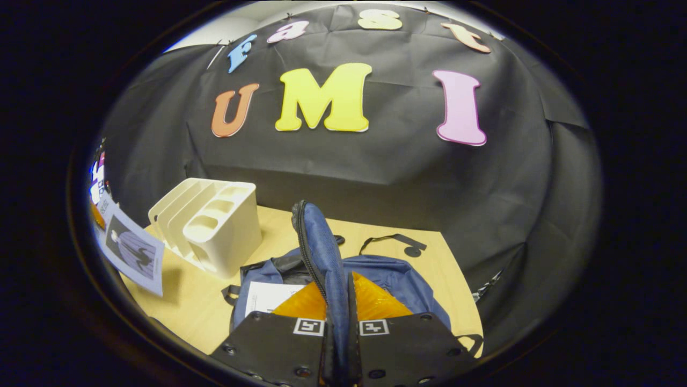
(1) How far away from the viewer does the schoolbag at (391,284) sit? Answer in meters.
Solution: Looks like 0.321 meters.
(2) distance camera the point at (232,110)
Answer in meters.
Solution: The point at (232,110) sits about 0.559 meters away.
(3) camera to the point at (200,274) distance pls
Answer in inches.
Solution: The camera is 12.5 inches from the point at (200,274).
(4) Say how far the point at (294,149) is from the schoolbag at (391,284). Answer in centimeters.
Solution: Looks like 56.8 centimeters.
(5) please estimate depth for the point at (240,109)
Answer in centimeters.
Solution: Roughly 55.3 centimeters.
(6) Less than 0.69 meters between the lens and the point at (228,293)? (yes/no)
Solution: Yes
